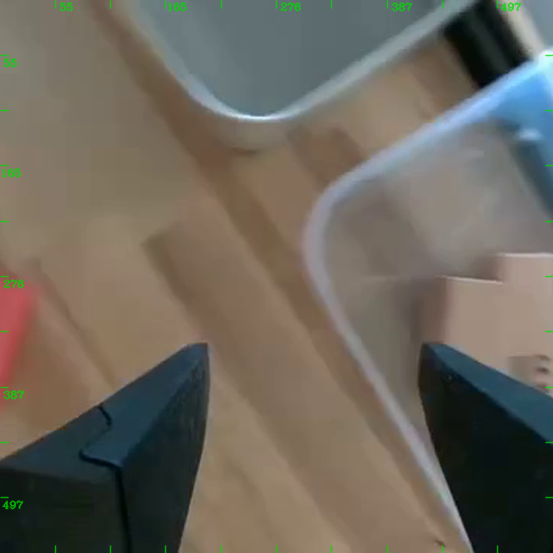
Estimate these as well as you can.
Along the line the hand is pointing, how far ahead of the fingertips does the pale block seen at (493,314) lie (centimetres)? 12.1 centimeters along the approach axis.
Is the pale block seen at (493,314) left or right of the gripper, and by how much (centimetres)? Just about 9.5 centimeters to the right.
